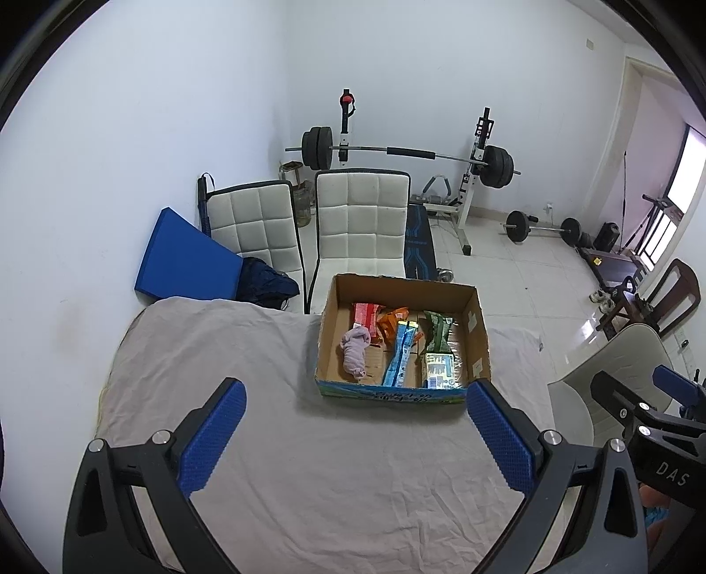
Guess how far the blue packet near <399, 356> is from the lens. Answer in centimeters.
52.6 centimeters.

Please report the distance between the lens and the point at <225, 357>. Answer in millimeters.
559 millimeters.

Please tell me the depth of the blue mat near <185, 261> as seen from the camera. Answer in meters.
0.761 meters.

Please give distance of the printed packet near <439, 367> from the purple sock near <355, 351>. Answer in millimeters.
167 millimeters.

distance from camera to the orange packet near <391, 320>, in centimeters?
58.4 centimeters.

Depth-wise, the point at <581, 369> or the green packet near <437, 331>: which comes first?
The green packet near <437, 331>.

